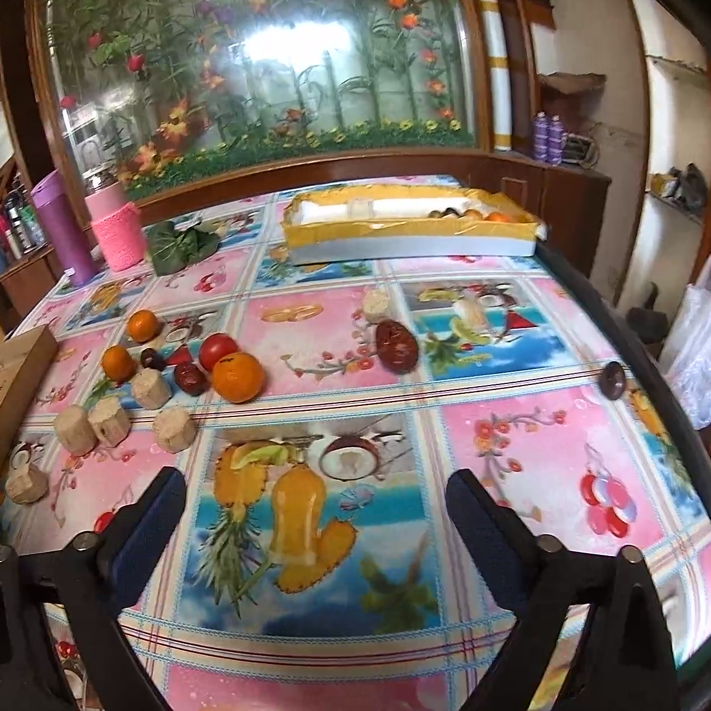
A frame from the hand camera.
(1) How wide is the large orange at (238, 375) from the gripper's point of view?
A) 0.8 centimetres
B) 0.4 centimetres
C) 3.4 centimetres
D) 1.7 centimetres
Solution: C
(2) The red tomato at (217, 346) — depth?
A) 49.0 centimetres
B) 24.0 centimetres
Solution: B
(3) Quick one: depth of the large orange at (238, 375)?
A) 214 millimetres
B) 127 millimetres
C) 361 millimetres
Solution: A
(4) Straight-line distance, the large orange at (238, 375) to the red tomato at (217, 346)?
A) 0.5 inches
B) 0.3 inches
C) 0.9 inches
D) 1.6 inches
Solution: D
